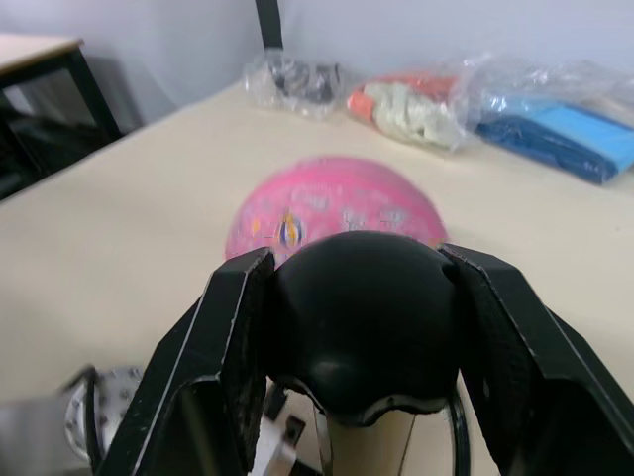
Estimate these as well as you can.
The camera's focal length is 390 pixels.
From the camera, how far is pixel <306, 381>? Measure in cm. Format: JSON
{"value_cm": 6.9}
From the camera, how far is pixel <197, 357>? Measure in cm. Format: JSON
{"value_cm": 6.0}
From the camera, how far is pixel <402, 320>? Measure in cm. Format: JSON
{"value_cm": 7.1}
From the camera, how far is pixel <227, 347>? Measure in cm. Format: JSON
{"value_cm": 6.1}
